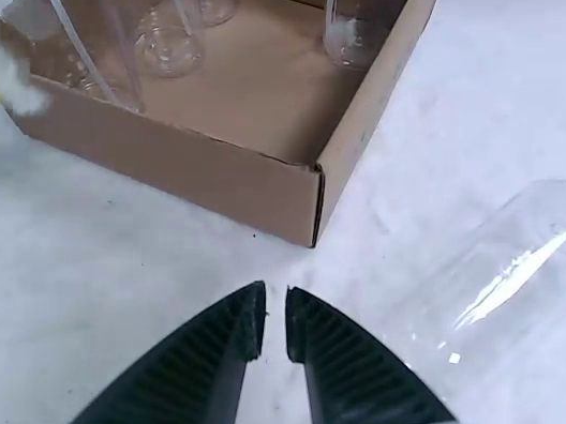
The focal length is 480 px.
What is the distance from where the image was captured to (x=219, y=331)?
0.370ft

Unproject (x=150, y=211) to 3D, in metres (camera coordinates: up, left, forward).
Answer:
(0.000, 0.057, 0.212)

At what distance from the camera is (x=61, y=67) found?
24.5 centimetres

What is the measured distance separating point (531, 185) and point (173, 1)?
214 millimetres

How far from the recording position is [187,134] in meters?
0.17

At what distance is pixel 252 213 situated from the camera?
19.9cm

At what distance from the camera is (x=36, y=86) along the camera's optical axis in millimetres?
196

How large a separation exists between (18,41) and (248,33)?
11.9cm

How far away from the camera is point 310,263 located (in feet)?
0.66

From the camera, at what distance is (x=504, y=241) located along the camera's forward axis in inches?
8.24

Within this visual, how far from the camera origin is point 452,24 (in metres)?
0.29

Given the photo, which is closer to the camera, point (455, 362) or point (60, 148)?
point (455, 362)

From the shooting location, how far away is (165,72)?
0.859 ft

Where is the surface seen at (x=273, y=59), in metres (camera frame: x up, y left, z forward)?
(0.084, 0.005, 0.271)

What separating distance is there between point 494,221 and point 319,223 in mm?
87

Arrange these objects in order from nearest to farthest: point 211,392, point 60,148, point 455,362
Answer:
point 211,392
point 455,362
point 60,148

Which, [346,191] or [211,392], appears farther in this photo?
[346,191]

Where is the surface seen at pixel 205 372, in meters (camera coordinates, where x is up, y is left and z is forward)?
(-0.033, 0.016, 0.098)

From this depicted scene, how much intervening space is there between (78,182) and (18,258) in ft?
0.14

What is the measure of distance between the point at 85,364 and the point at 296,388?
3.02 inches

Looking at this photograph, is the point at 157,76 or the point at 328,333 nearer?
the point at 328,333

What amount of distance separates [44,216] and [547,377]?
0.691 feet

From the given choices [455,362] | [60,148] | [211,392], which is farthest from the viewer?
[60,148]
